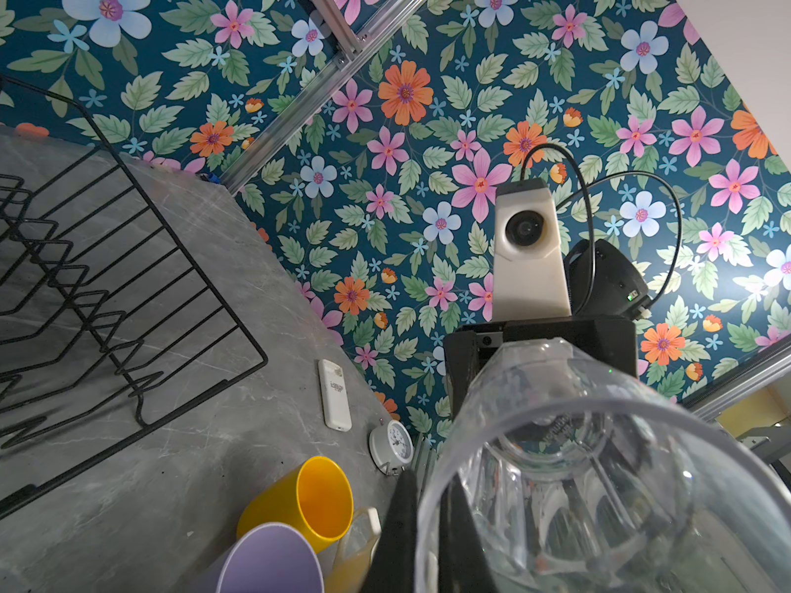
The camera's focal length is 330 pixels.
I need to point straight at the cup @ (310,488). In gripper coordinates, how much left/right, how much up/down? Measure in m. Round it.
left 0.14 metres, down 0.26 metres
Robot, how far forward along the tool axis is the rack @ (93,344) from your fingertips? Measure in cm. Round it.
approx. 23 centimetres
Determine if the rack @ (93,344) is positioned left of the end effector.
yes
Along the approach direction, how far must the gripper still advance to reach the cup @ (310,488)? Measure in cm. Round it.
approx. 19 centimetres
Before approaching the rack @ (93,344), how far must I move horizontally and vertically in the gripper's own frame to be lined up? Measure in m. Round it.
left 0.34 metres, down 0.10 metres
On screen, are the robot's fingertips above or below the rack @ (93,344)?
below
